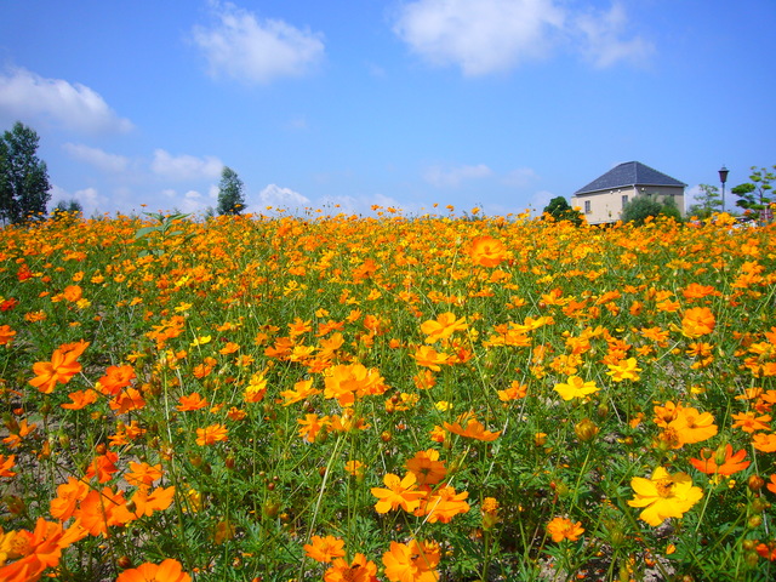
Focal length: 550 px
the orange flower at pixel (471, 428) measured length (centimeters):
4.9
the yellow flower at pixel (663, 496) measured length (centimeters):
6.3
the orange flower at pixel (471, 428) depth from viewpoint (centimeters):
47.8
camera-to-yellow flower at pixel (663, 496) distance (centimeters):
45.8
